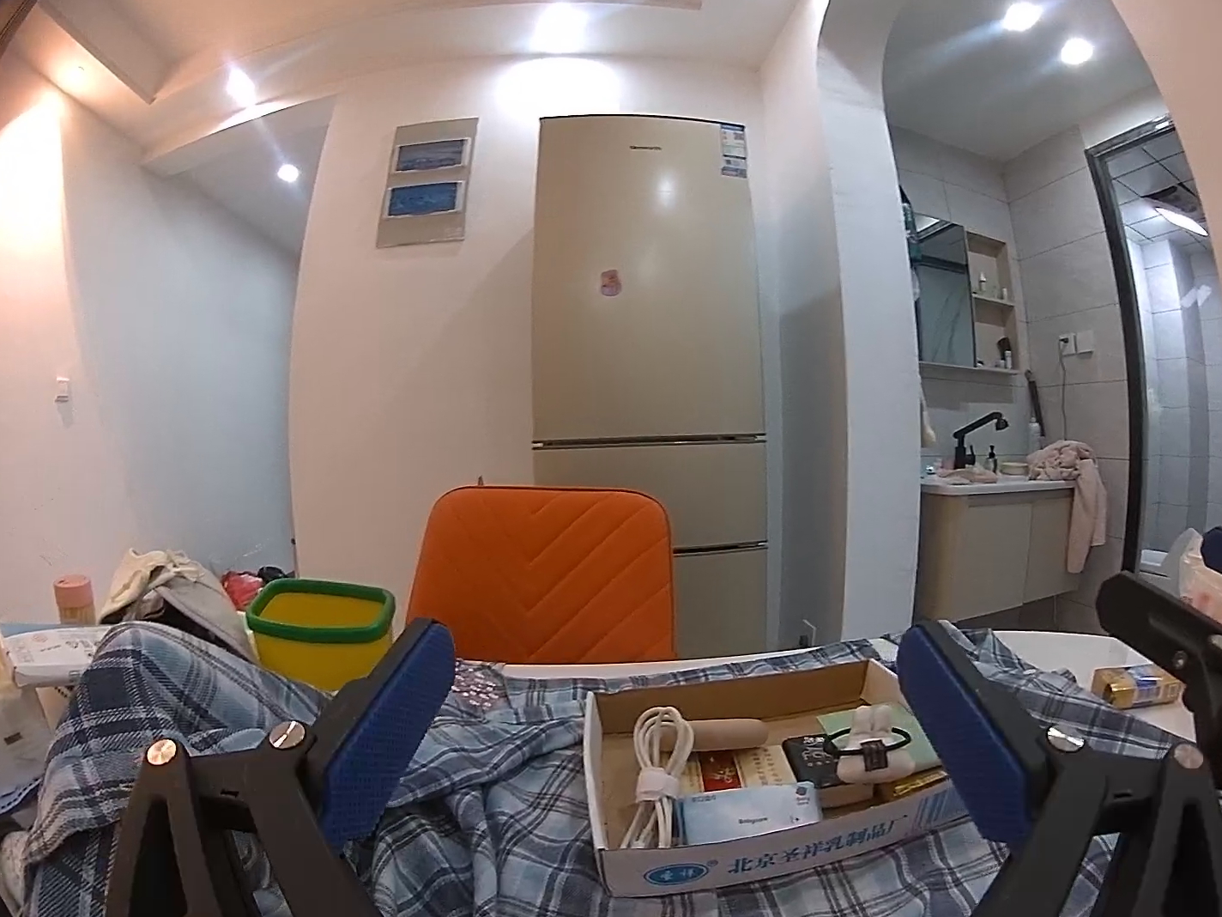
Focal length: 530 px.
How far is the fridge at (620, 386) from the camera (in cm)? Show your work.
Real size ≈ 51.7 cm
Endpoints: (533, 388), (762, 384)
Apparent size = √((762 − 533)² + (388 − 384)²) = 229 px
Depth = focal length × real size / apparent size = 530 × 51.7 / 229 = 119.7 cm
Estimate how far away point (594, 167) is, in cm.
110.6
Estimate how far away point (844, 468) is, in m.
1.348
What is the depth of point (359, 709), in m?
0.074
